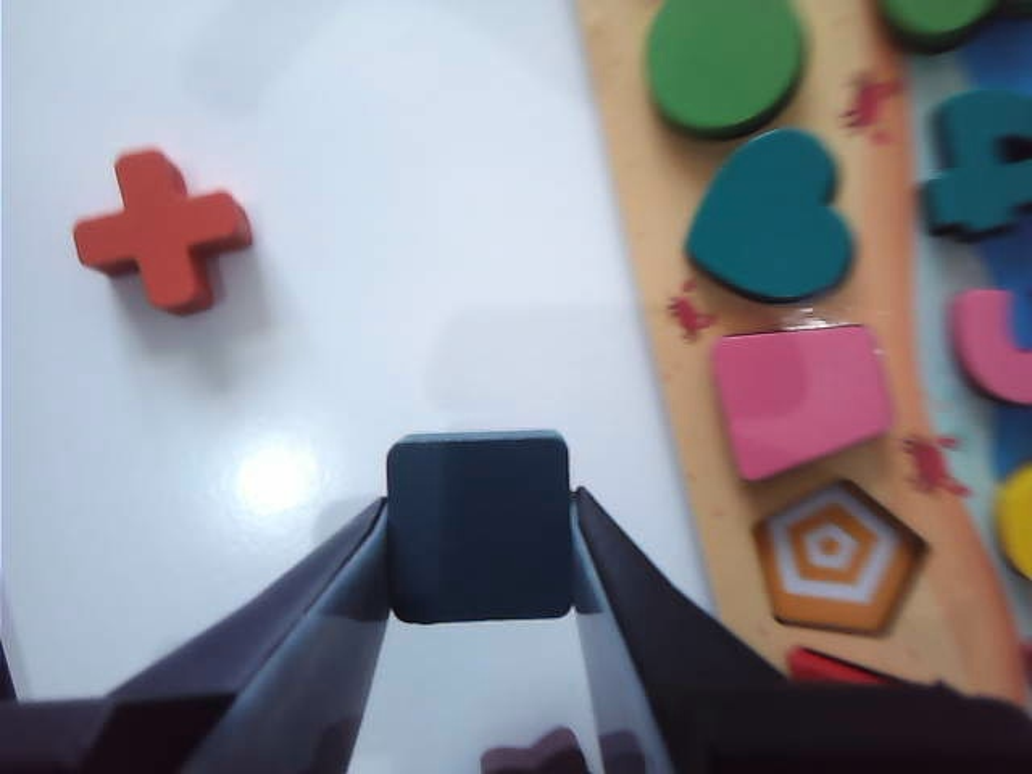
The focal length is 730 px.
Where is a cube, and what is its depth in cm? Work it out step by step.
Pixel: (479, 524)
Opposite edges: (476, 432), (482, 621)
Size in the image = √((482 - 476)² + (621 - 432)²) = 189 px
Actual size ≈ 3.0 cm
Depth = focal length × actual size / size in the image = 730 × 3.0 / 189 = 11.6 cm
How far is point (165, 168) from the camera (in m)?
0.172
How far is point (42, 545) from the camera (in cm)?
18.2
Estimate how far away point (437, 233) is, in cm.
19.0
